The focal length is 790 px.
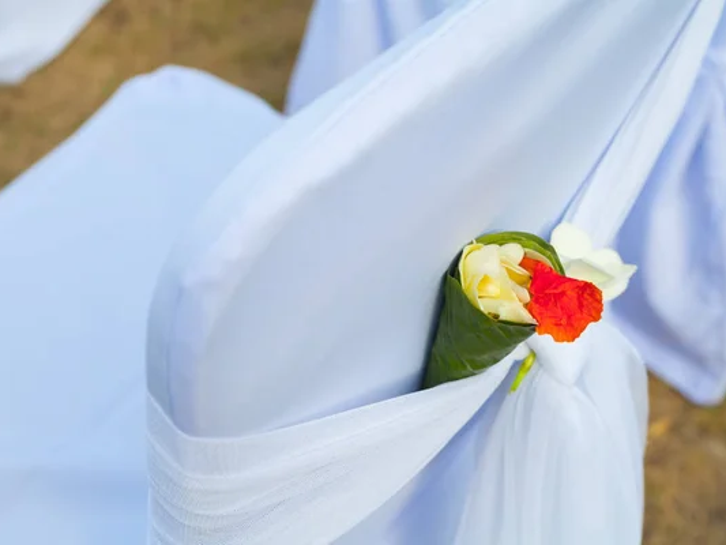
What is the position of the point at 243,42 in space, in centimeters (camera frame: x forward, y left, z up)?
(197, 30, 57)

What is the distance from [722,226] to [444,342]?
75 centimetres

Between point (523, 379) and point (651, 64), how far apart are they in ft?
0.90

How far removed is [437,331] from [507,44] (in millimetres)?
235

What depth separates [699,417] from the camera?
1.40 meters

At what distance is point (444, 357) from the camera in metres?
0.57

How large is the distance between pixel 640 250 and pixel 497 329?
0.79 m

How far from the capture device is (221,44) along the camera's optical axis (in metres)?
1.96

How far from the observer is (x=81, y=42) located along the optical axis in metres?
1.90

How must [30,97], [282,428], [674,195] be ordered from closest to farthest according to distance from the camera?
[282,428] < [674,195] < [30,97]

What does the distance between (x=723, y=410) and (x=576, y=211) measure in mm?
926

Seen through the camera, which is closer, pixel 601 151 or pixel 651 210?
pixel 601 151

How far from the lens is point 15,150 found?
67.0 inches

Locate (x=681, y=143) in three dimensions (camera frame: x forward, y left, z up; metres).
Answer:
(1.06, -0.43, 0.17)

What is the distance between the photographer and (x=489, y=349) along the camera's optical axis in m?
0.53

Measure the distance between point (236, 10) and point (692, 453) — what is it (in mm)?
1518

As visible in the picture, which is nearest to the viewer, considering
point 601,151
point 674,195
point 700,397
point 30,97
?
point 601,151

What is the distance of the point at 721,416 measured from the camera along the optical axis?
4.58ft

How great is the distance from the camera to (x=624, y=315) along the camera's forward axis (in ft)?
4.57

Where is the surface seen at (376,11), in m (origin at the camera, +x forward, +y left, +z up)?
(1.15, -0.02, 0.38)

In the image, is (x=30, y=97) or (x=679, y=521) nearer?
(x=679, y=521)

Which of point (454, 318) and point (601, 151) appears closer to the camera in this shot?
point (454, 318)

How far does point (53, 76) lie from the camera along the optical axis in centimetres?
183
